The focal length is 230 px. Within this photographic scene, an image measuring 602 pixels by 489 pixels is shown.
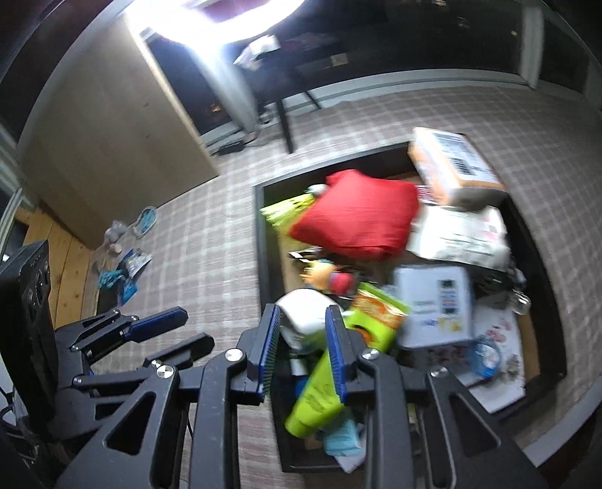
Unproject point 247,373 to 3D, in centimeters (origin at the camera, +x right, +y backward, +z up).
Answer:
(-1.8, -7.1, -4.2)

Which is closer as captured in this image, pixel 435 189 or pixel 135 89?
pixel 435 189

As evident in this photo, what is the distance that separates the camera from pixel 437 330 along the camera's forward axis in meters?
0.146

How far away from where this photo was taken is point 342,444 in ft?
0.472

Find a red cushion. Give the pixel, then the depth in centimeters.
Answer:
(358, 214), 20.4 centimeters

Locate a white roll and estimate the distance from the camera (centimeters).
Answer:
(304, 320), 18.7 centimeters

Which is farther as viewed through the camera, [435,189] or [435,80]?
[435,80]

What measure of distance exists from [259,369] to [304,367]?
16.2cm

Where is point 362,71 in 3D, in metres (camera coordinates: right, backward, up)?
(0.134, -0.382, 0.392)

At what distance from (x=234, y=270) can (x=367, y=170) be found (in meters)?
0.223

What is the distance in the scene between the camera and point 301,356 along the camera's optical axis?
21.9 cm

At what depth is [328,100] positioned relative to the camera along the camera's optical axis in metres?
0.412

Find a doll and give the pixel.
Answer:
(327,276)

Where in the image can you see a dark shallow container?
[263, 263]

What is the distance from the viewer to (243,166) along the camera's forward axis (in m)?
0.398

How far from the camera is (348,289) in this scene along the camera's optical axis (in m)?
0.200

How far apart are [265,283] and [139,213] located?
419mm

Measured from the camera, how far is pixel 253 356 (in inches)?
3.02

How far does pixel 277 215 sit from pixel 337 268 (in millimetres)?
89

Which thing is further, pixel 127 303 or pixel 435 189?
pixel 127 303

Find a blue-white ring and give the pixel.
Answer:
(147, 222)

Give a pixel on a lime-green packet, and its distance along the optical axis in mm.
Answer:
(320, 394), 164 mm

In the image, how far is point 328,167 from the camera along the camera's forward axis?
27.8 cm
